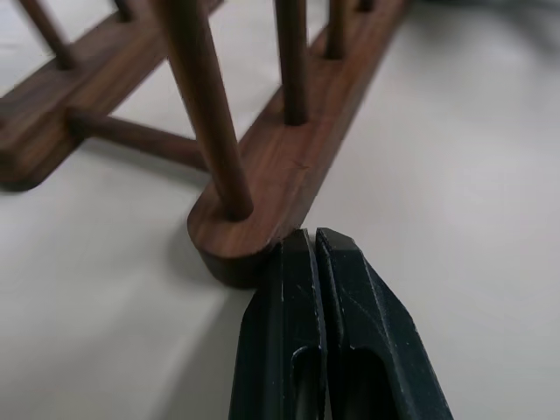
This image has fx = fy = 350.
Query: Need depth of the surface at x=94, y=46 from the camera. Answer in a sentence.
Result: The camera is separated from the surface at x=94, y=46 by 5.8 inches.
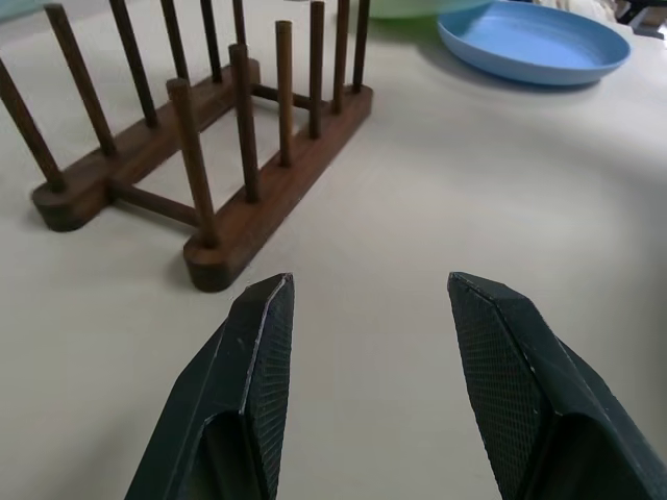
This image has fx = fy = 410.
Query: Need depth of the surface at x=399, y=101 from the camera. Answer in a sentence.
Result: The camera is separated from the surface at x=399, y=101 by 13.4 inches.
